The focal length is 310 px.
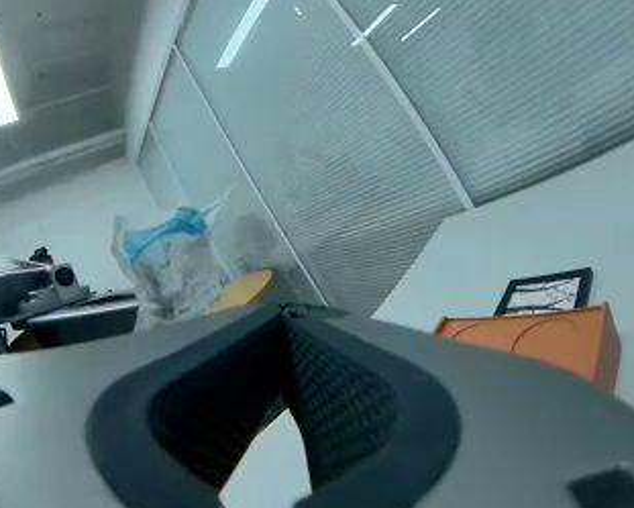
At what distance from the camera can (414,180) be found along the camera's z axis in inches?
42.96

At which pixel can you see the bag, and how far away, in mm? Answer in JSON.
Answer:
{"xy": [162, 258], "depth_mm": 159}

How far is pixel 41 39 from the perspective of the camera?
1.75 metres

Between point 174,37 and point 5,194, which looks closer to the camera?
point 174,37

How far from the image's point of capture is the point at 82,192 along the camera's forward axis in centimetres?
299.0

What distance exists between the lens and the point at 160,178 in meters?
2.86

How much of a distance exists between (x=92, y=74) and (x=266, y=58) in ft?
9.83

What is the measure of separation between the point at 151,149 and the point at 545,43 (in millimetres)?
3098

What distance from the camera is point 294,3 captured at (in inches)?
36.27

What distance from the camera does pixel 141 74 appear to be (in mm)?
2019

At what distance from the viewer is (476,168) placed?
3.037ft

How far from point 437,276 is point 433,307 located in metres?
0.12

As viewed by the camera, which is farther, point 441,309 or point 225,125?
point 225,125

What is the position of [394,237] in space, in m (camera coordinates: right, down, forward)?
(0.326, -0.061, 1.314)

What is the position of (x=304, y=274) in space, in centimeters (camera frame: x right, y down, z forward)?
(-7.2, 12.4, 190.4)

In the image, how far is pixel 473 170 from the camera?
933 millimetres

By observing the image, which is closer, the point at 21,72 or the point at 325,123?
the point at 325,123

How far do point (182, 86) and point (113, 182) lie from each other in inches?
83.89

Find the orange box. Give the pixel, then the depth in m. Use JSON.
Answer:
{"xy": [537, 337], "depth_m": 0.350}
